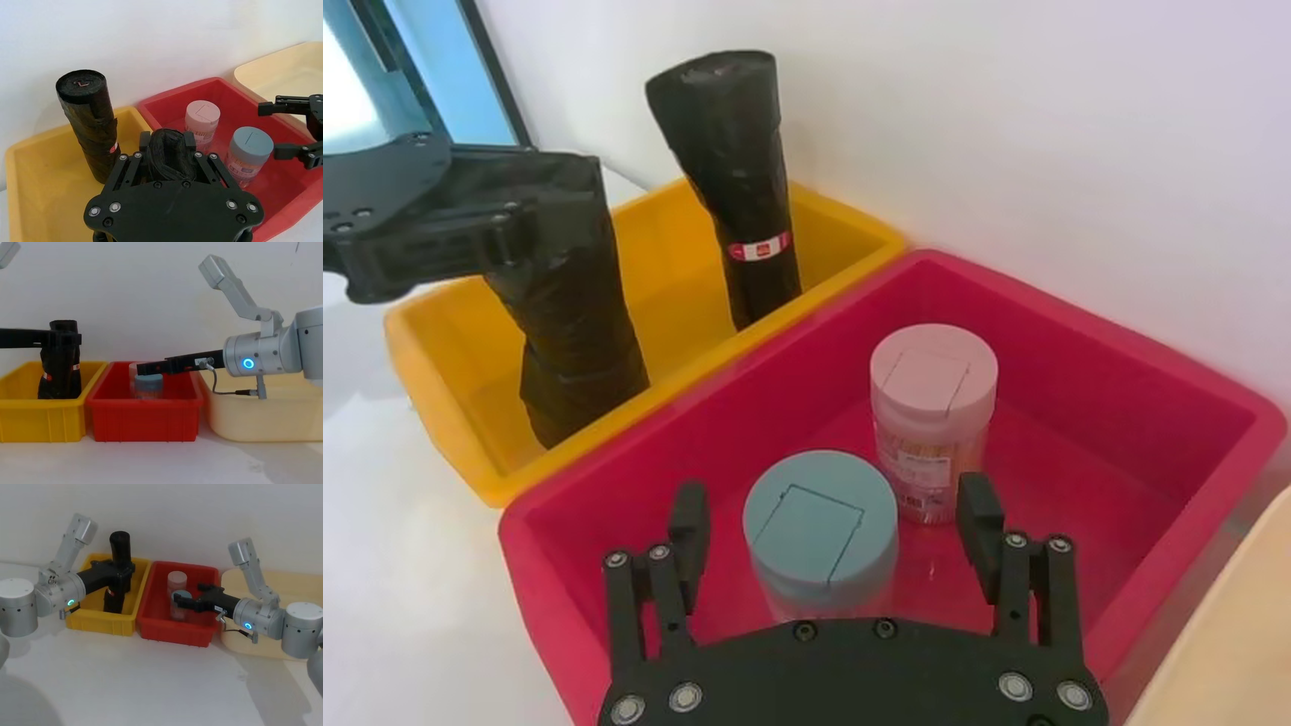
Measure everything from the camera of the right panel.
Query: How far is the spot at pixel (754, 40) from me, looking through this camera? Answer in a sentence.
Result: The image puts the spot at pixel (754, 40) at a depth of 35.5 cm.
Query: What is the distance between the camera and the garbage bag at (574, 325)? Answer in a sentence.
Result: The estimated depth of the garbage bag at (574, 325) from the camera is 24.9 cm.
Query: From this vantage point, how far off is the spot at pixel (691, 97)? Answer in a sentence.
Result: From where the picture was taken, the spot at pixel (691, 97) is about 26.9 cm away.
Query: Checking: how far is the spot at pixel (973, 368) from my camera right now? Answer in a sentence.
Result: From the lens, the spot at pixel (973, 368) is about 23.0 cm away.
Query: In this picture, how far from the camera is the spot at pixel (710, 184)? Answer in a sentence.
Result: The image puts the spot at pixel (710, 184) at a depth of 29.7 cm.
Query: Depth estimate for the spot at pixel (809, 315), please. Answer in a sentence.
Result: The distance between the lens and the spot at pixel (809, 315) is 29.0 cm.
